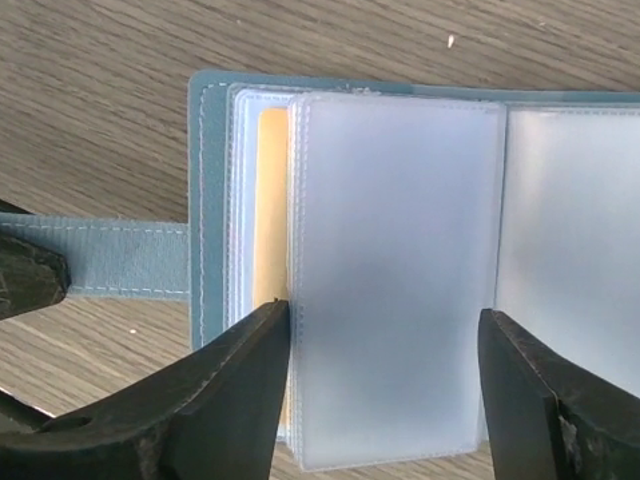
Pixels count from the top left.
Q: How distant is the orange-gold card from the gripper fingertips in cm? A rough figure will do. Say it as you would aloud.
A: Four centimetres
